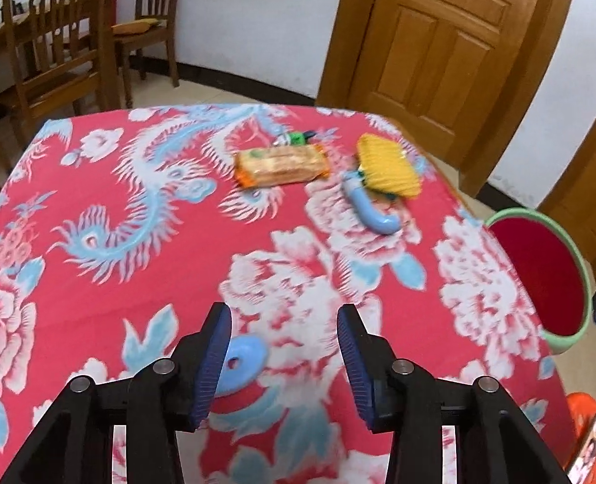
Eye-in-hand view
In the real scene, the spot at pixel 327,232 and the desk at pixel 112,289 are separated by 18.1 centimetres, point to point.
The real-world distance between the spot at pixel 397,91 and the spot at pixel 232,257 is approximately 159.1 centimetres.
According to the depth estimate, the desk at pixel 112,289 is 18.0 centimetres from the camera.
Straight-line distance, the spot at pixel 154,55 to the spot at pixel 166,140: 187.0 centimetres.
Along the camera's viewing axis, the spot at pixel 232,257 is 22.0 centimetres out.
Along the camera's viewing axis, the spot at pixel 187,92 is 153.8 centimetres out.
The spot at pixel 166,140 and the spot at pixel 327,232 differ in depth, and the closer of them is the spot at pixel 327,232.
